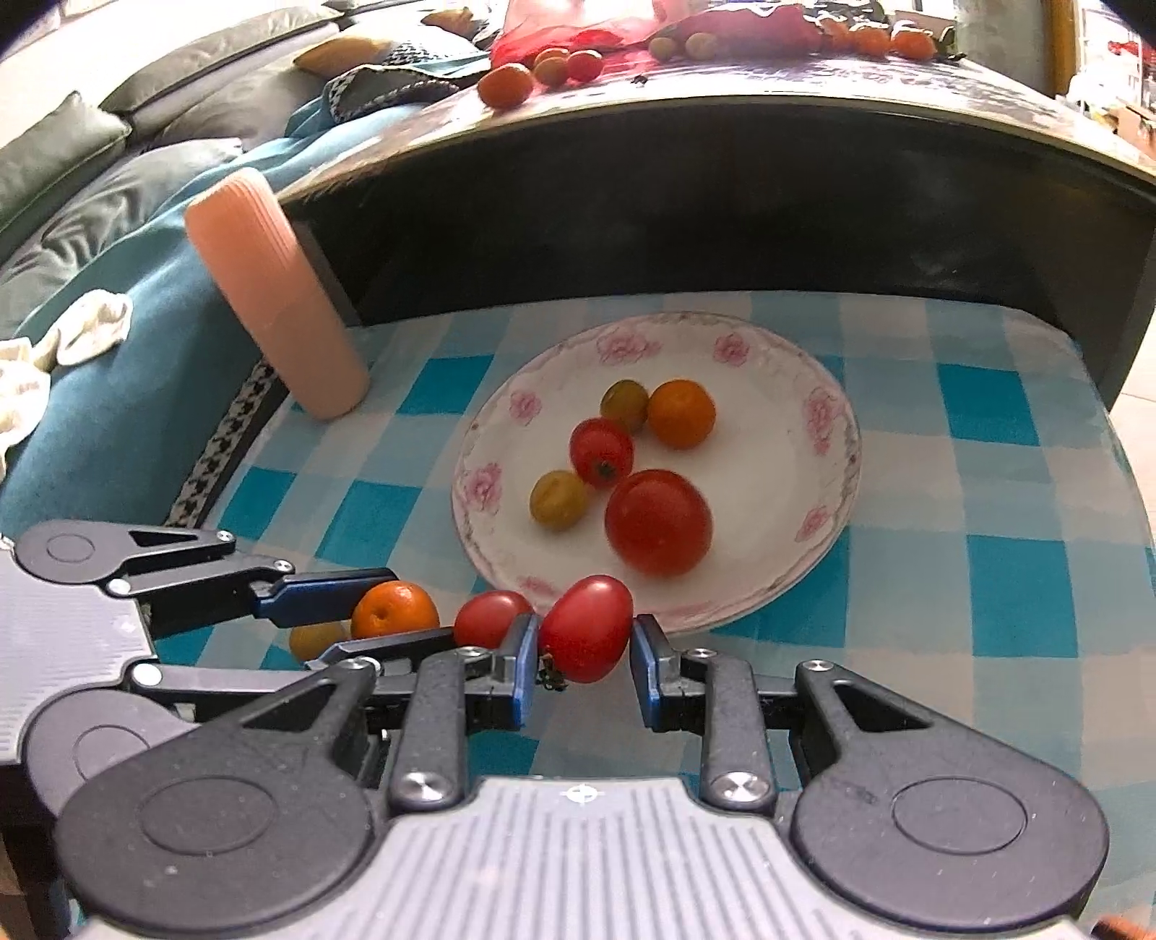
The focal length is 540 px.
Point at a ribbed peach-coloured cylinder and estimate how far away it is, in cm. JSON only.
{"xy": [279, 297], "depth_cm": 27.6}
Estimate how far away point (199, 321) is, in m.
0.30
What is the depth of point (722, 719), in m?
0.07
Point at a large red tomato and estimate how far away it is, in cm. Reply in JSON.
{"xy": [658, 521], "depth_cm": 19.7}
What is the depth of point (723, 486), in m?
0.24
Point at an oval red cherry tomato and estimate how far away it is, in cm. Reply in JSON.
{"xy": [587, 627], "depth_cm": 13.7}
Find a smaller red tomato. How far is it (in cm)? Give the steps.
Position in the image: (602, 449)
Edge pixels: (578, 475), (624, 429)
Apparent size = √((624 − 578)² + (475 − 429)²) = 65 px
True size ≈ 2.9 cm
Depth = focal length × true size / apparent size = 540 × 2.9 / 65 = 24.1 cm
